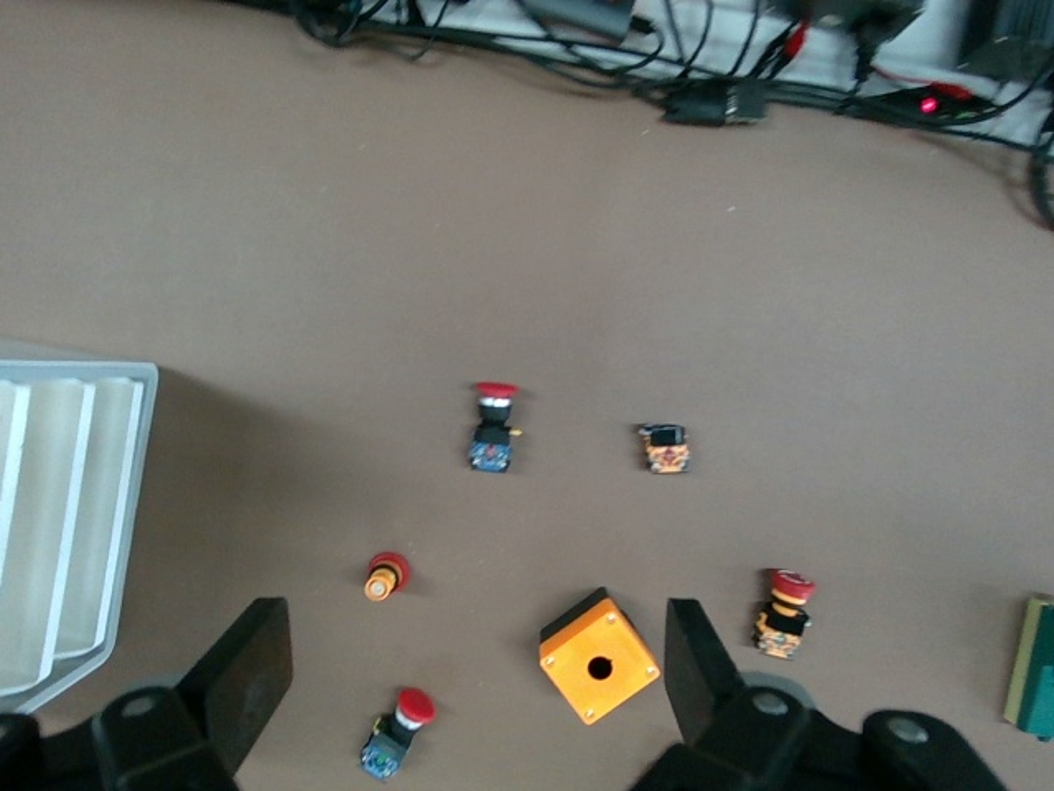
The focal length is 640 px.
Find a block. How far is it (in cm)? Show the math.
Location: (595, 655)
Edges: (564, 615), (625, 699)
Span in the image = √((625 − 564)² + (699 − 615)²) = 104 px
Actual span ≈ 8.8 cm
Depth = focal length × actual span ÷ span in the image = 640 × 8.8 ÷ 104 = 54.2 cm
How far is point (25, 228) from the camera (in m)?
0.58
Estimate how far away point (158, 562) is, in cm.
60.1
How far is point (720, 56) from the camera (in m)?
0.57
